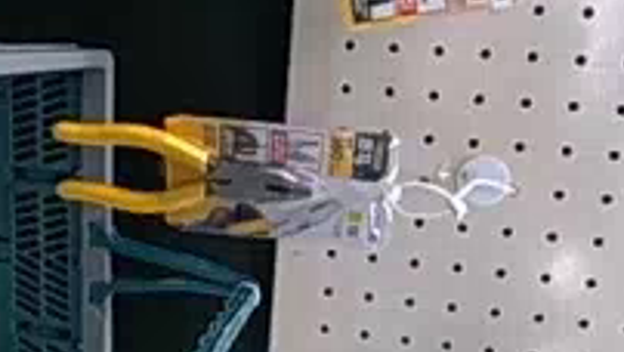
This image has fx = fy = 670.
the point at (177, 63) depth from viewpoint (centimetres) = 50
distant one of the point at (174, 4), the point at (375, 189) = point at (174, 4)
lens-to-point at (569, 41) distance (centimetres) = 44
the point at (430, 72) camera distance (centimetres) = 45
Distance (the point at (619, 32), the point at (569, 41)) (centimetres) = 3
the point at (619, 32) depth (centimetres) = 44
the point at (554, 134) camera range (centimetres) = 45
